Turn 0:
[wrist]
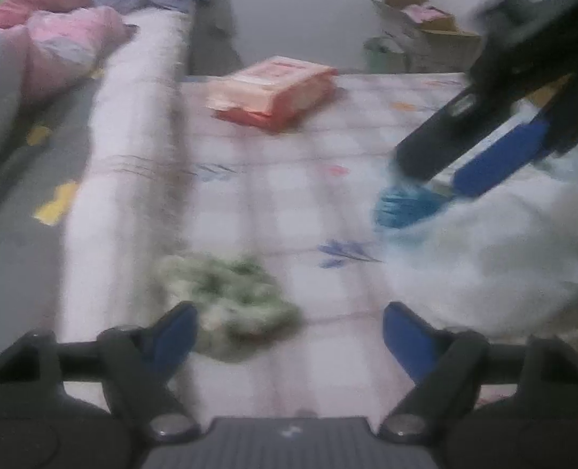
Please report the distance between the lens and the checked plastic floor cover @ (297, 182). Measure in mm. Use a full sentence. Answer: By my estimate, the checked plastic floor cover @ (297, 182) is 408 mm from the camera.
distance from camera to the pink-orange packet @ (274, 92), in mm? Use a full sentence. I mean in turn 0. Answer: From where the picture was taken, the pink-orange packet @ (274, 92) is about 479 mm away.
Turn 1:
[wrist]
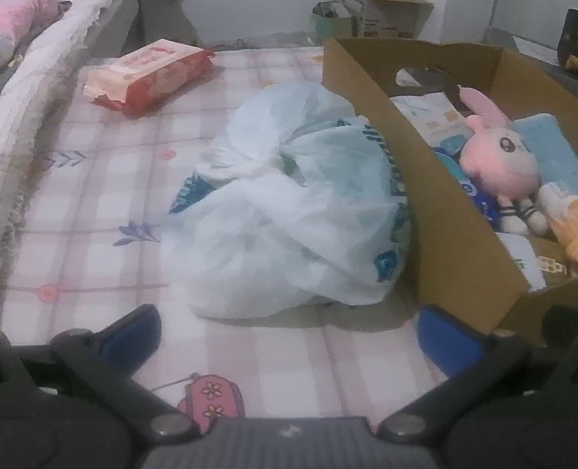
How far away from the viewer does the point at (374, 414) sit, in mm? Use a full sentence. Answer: The estimated depth of the point at (374, 414) from the camera is 260 mm.
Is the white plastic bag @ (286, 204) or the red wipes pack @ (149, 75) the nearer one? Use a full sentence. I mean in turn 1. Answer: In the depth comparison of the white plastic bag @ (286, 204) and the red wipes pack @ (149, 75), the closer one is the white plastic bag.
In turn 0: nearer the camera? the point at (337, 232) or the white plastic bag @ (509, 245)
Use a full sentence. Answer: Between the point at (337, 232) and the white plastic bag @ (509, 245), the one closer to the camera is the white plastic bag @ (509, 245).
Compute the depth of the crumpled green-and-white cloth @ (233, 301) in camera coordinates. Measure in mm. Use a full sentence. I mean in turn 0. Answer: In camera coordinates, the crumpled green-and-white cloth @ (233, 301) has a depth of 259 mm.
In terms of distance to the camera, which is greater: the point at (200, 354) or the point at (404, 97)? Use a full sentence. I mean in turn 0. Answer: Given the point at (200, 354) and the point at (404, 97), the farther one from the lens is the point at (404, 97).
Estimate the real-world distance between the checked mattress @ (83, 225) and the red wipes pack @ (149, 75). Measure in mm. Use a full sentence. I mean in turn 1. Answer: The checked mattress @ (83, 225) and the red wipes pack @ (149, 75) are 258 mm apart.
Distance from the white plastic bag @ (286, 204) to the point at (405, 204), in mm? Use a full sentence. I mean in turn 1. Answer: The estimated distance from the white plastic bag @ (286, 204) to the point at (405, 204) is 86 mm.
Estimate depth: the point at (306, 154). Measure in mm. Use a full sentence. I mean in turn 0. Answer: The point at (306, 154) has a depth from the camera of 454 mm.
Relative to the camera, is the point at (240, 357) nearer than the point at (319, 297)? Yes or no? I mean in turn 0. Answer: Yes.
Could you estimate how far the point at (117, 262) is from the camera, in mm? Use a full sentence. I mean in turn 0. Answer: From the lens, the point at (117, 262) is about 242 mm away.
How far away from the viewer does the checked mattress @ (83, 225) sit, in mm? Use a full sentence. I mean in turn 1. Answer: Looking through the camera, the checked mattress @ (83, 225) is about 369 mm away.
